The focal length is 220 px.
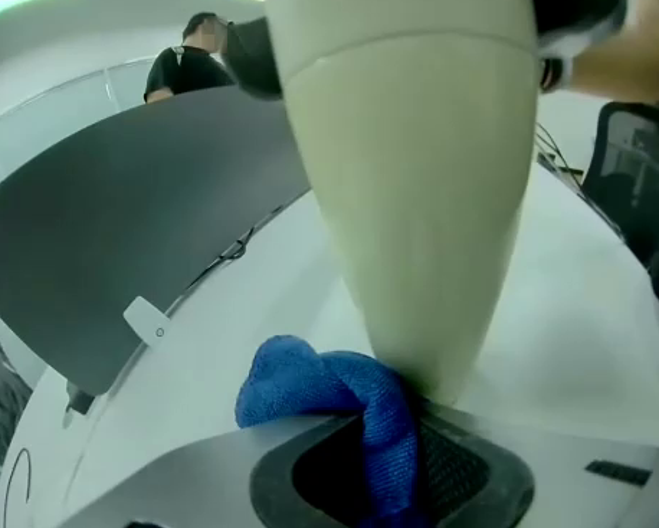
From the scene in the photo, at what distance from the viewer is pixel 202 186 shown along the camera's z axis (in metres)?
0.327

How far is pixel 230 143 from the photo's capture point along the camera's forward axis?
35.7 centimetres

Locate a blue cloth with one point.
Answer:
(333,387)

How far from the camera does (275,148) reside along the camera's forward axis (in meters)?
0.447

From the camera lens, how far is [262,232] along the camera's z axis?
16.78 inches

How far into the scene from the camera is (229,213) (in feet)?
1.254

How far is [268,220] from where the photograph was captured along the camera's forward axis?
46.1 centimetres

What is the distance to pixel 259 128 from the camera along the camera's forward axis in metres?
0.401

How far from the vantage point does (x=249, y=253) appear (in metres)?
0.370
